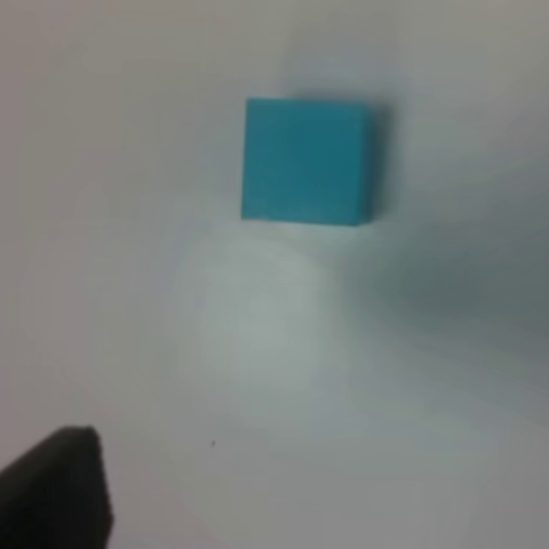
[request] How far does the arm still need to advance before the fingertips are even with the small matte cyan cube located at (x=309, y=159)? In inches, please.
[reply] approx. 5.0 in
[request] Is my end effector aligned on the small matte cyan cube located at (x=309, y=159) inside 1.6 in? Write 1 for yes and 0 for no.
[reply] 1
